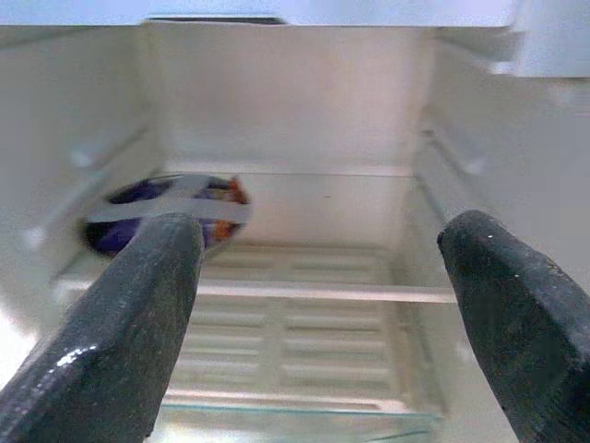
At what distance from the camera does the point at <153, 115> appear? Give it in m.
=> approx. 0.47 metres
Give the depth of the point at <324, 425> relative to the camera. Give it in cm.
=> approx. 39 centimetres
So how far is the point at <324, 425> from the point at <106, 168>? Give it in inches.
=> approx. 14 inches
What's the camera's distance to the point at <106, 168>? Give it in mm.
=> approx. 384 millimetres
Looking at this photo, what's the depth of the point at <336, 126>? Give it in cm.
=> approx. 47 centimetres
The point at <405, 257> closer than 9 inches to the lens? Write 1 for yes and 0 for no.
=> 0
